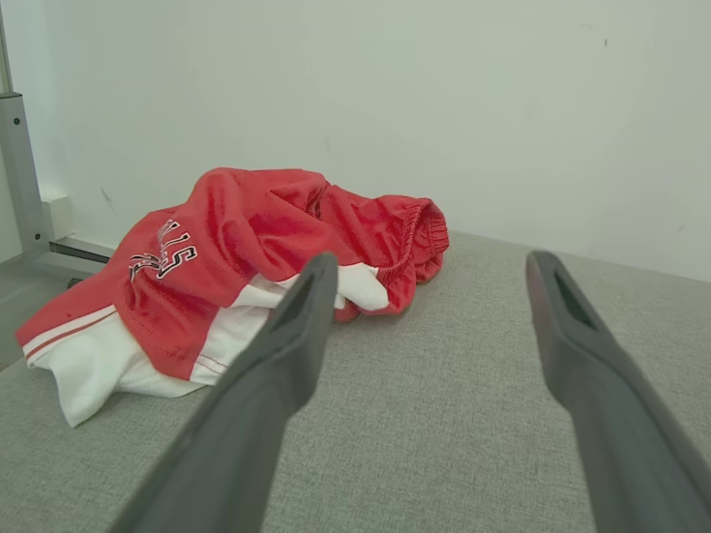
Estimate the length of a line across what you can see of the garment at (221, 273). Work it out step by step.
True span ~ 27.9 cm
Endpoints: (23, 349), (421, 198)
Apparent span = sqrt((421 - 23)**2 + (349 - 198)**2) = 426 px
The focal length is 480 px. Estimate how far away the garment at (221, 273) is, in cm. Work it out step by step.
Depth = focal length * true span / apparent span = 480 * 27.9 / 426 = 31.4 cm
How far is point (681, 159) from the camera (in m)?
0.669
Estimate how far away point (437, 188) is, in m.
0.754
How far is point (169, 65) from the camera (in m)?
0.795
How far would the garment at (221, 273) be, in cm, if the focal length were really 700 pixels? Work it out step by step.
Depth = focal length * true span / apparent span = 700 * 27.9 / 426 = 45.8 cm
